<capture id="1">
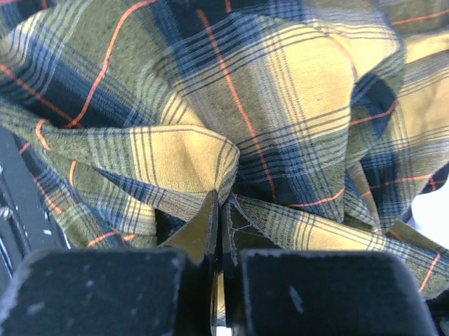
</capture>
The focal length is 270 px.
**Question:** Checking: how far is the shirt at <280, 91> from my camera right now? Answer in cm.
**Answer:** 13.4 cm

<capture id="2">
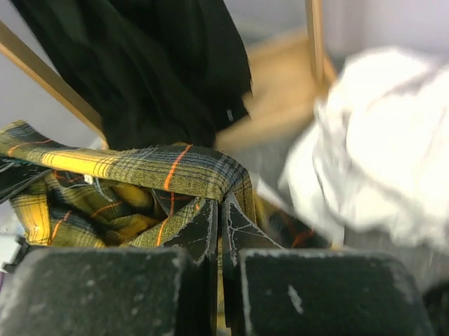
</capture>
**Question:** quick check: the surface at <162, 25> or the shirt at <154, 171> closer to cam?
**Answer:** the shirt at <154, 171>

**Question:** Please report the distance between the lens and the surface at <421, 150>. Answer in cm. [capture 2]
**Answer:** 35.9 cm

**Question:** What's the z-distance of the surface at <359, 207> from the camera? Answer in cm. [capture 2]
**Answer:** 43.2 cm

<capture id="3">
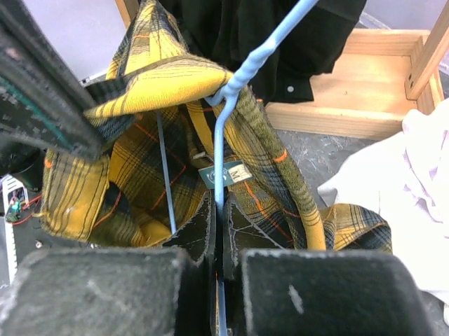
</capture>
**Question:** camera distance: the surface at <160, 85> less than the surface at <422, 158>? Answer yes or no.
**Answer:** yes

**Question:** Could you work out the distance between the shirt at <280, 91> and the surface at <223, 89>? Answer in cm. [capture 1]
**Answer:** 2.9 cm

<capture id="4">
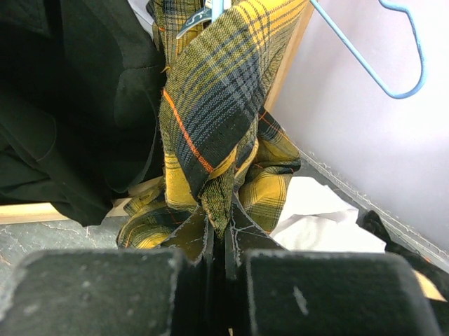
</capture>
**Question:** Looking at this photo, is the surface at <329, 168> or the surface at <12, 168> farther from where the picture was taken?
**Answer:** the surface at <329, 168>

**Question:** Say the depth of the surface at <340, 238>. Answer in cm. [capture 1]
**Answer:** 15.4 cm

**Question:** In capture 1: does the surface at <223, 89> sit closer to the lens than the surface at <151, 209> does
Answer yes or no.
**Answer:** yes

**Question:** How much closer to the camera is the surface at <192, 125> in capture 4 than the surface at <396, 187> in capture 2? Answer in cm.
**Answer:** 28.7 cm

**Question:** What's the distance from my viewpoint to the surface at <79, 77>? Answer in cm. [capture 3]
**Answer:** 69.9 cm

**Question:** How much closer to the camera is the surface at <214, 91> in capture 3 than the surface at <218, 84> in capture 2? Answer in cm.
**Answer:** 32.7 cm

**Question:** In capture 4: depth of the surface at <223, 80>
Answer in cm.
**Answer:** 8.5 cm

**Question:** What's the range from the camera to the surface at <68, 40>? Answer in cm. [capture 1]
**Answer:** 13.6 cm

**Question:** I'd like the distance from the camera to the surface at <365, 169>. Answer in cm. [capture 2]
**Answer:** 41.5 cm

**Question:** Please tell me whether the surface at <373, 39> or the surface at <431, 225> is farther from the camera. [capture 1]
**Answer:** the surface at <431, 225>

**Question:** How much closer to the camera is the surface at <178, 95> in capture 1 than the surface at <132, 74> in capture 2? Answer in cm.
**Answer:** 29.9 cm

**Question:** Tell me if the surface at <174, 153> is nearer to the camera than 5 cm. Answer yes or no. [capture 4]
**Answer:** no

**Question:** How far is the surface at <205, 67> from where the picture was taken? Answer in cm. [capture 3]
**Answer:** 10.7 cm

